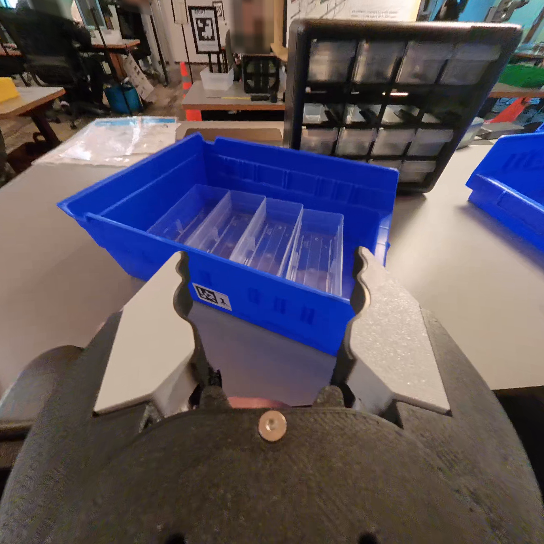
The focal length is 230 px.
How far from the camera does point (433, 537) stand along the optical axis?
37mm

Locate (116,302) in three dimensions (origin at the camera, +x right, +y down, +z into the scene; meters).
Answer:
(-0.175, 0.034, 0.257)

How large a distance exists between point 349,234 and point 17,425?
1.272 ft

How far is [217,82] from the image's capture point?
1767 mm

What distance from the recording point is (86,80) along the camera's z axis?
9.729 ft

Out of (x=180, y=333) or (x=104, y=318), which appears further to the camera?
(x=104, y=318)

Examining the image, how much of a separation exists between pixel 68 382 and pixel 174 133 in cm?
69.6

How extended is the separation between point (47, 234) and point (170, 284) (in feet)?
1.199

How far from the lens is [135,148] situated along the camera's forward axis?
53.1 cm

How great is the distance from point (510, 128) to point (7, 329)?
1.133m

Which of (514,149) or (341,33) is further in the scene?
(514,149)

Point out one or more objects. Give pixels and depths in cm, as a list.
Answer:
- black plastic drawer cabinet (394, 97): 32.4 cm
- blue bin (141, 206): 27.2 cm

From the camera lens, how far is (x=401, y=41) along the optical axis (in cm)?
26.8

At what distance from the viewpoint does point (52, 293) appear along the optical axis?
0.859 ft

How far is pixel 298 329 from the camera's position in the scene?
0.675ft

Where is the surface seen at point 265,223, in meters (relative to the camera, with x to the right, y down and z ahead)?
(-0.009, -0.074, 0.347)

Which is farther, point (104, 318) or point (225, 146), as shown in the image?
point (225, 146)

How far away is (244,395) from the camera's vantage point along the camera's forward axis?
0.650 ft
